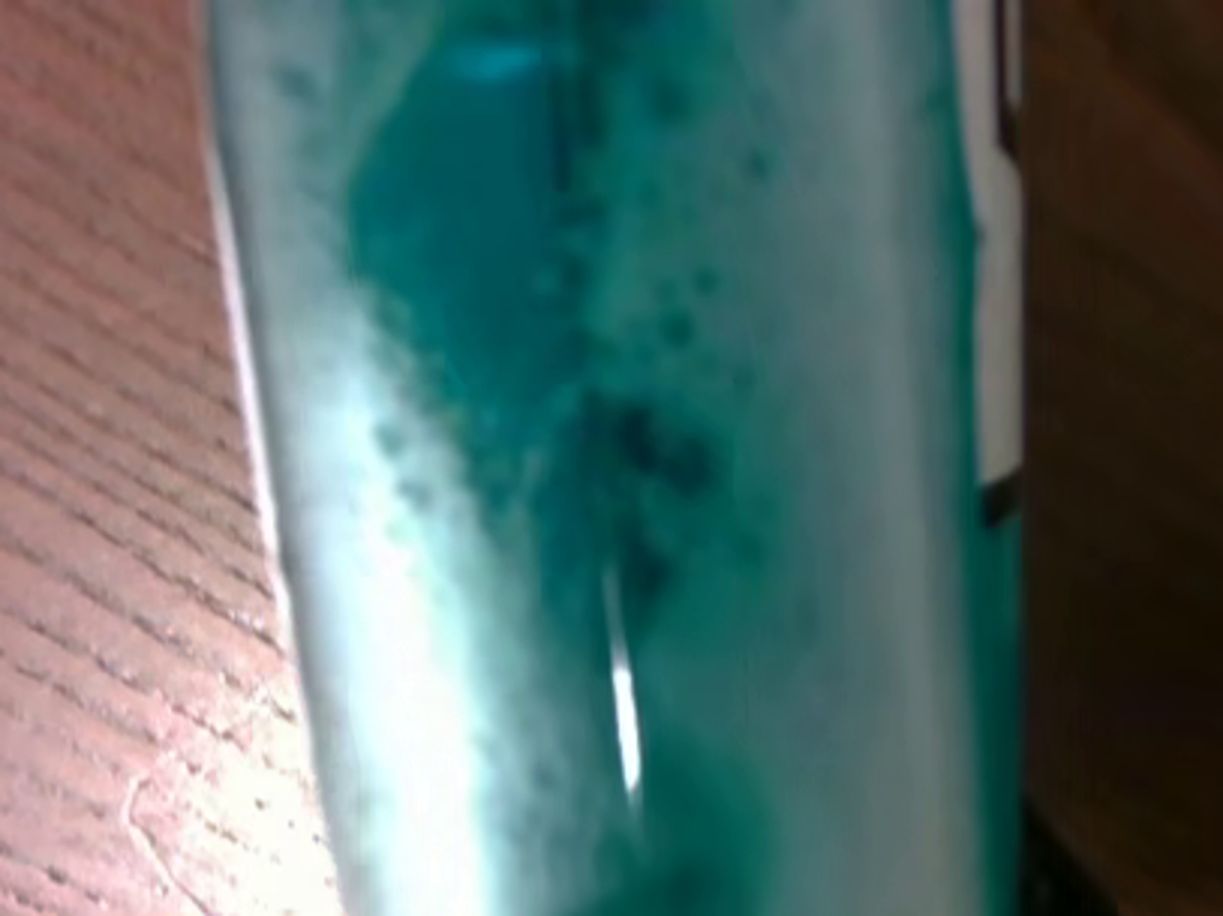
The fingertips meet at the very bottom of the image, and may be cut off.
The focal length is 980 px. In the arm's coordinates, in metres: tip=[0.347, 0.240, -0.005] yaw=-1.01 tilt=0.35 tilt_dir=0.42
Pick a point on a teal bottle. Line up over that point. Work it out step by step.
Teal bottle: at (644, 602)
Where the gripper would land: (720, 868)
Error right in the picture ≈ -0.006 m
Error up in the picture ≈ 0.033 m
Picture right, in the arm's axes = (cos(yaw), sin(yaw)) = (cos(-1.01), sin(-1.01)) = (0.532, -0.847)
Picture up, in the arm's axes = (-sin(yaw), cos(yaw)) = (0.847, 0.532)
Move = error right × picture right + error up × picture up = -0.006 × (0.532, -0.847) + 0.033 × (0.847, 0.532) = (0.025, 0.023) m
New position = tip + move = (0.347, 0.240) + (0.025, 0.023) = (0.372, 0.263) m
Length of the move = √(0.025² + 0.023²) = 0.034 m
Lined up already (within 0.02 m)? 0.034 ≥ 0.02, so no
